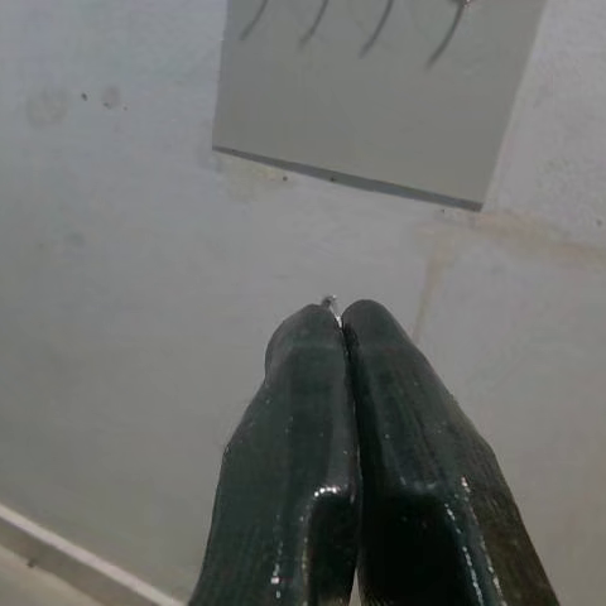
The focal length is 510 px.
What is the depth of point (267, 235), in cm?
57.5
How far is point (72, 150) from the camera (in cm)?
64.9
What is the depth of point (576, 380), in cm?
49.5
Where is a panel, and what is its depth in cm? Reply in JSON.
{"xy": [375, 95], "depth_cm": 48.3}
